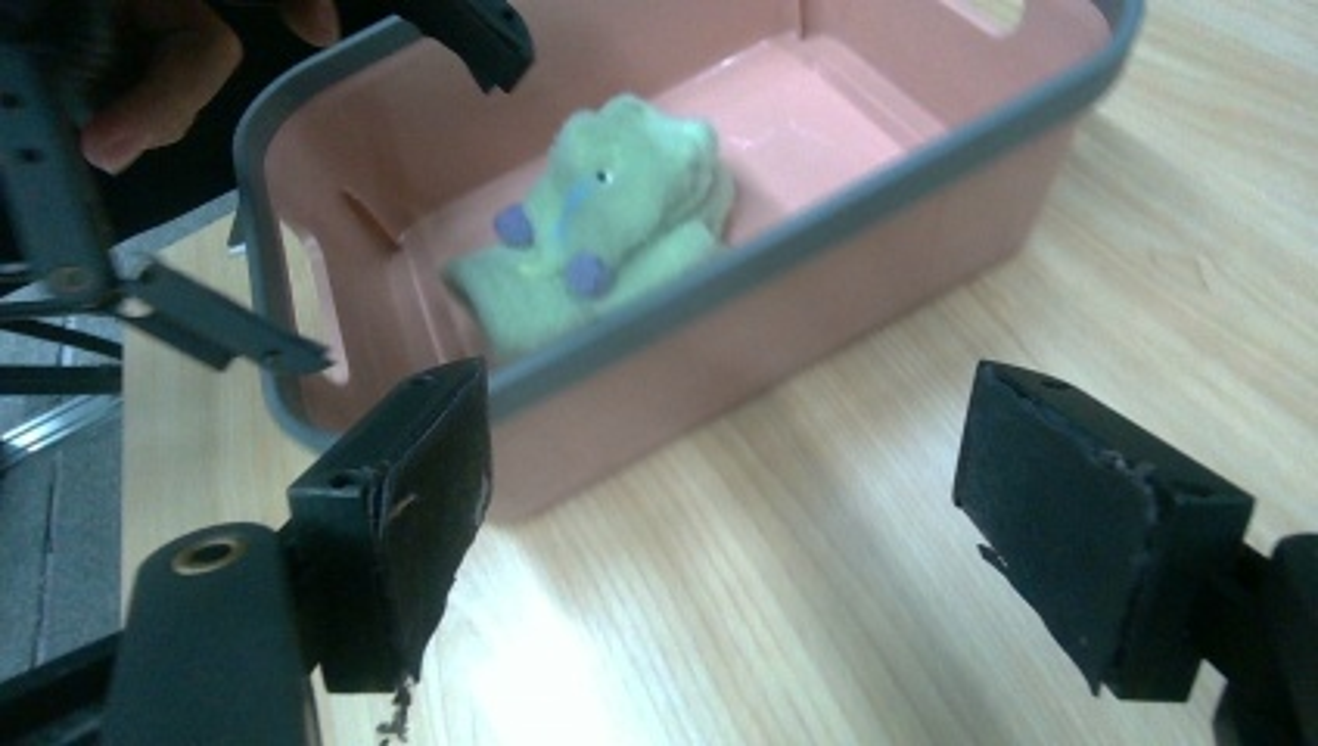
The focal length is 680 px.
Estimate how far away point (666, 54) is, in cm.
32.5
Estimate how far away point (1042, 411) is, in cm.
8.2
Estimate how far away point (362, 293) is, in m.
0.278
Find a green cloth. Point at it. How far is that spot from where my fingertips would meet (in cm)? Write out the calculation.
Where the fingertips would meet: at (710, 424), depth: about 11.2 cm
Green cloth: at (617, 225), depth: about 23.6 cm
Ahead = object depth - fingertip depth = 23.6 - 11.2 = 12.4 cm
Right of the fingertips: about -2.3 cm
Down from the fingertips: about -6.0 cm
Distance = sqrt(ahead^2 + right^2 + down^2) = sqrt(12.4^2 + (-2.3)^2 + (-6.0)^2) = 14.0 cm
